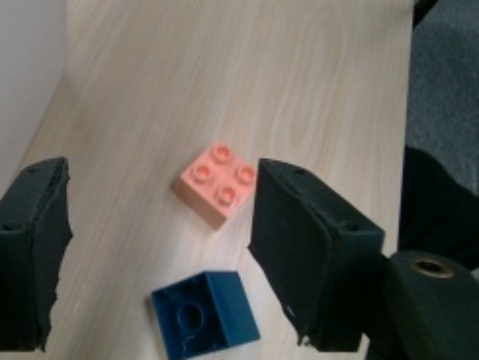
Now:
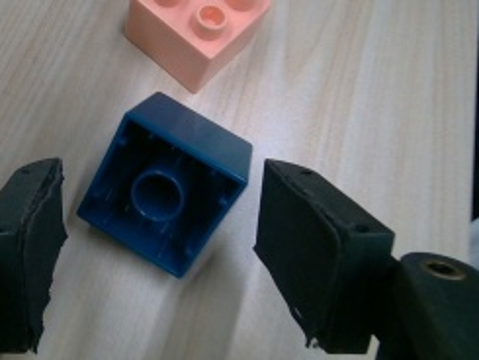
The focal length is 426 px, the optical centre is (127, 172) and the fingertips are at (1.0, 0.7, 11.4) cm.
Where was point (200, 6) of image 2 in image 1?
[221, 186]
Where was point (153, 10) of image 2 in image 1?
[193, 186]
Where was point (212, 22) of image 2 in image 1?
[228, 195]
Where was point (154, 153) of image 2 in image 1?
[190, 291]
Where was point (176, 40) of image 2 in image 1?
[207, 204]
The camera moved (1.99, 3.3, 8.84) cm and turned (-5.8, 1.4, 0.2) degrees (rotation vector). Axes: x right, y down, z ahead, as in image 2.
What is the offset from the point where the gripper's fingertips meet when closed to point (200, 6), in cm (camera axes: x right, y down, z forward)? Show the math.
Same point in image 1: (221, 186)
Lens distortion: small
With the camera's turn undone = (221, 186) rotated by (5.8, -1.4, -0.2) degrees = (210, 143)
Disparity in y = 143 − 6 = 137 px
Pixels from centre = 143 − 172 = -29 px
Depth = (focal length × move down − pixels from centre × move ahead) ÷ disparity = (426 × 3.3 − (-29) × 8.84) ÷ 137 = (1405.8 − (-256.36)) ÷ 137 = 1662.16 ÷ 137 = 12.1 cm
Right of the camera = (x − centre x) × depth ÷ focal length = (200 − 127) × 12.1 ÷ 426 = 2.1 cm
Down from the camera = (y − centre y) × depth ÷ focal length = (6 − 172) × 12.1 ÷ 426 = -4.7 cm
Offset = (right, down, depth) − fingertips = (2.1, -4.7, 12.1) − (1.0, 0.7, 11.4) = (1.1, -5.4, 0.7) cm
Would the fingertips close on that exact spot? no
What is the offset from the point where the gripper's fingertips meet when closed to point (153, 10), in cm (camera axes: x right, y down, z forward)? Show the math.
Same point in image 1: (193, 186)
Lens distortion: small
With the camera's turn undone = (193, 186) rotated by (5.8, -1.4, -0.2) degrees = (182, 143)
Disparity in y = 143 − 10 = 133 px
Pixels from centre = 143 − 172 = -29 px
Depth = (focal length × move down − pixels from centre × move ahead) ÷ disparity = (426 × 3.3 − (-29) × 8.84) ÷ 133 = (1405.8 − (-256.36)) ÷ 133 = 1662.16 ÷ 133 = 12.5 cm
Right of the camera = (x − centre x) × depth ÷ focal length = (153 − 127) × 12.5 ÷ 426 = 0.8 cm
Down from the camera = (y − centre y) × depth ÷ focal length = (10 − 172) × 12.5 ÷ 426 = -4.8 cm
Offset = (right, down, depth) − fingertips = (0.8, -4.8, 12.5) − (1.0, 0.7, 11.4) = (-0.2, -5.5, 1.1) cm
Would the fingertips close on that exact spot? no
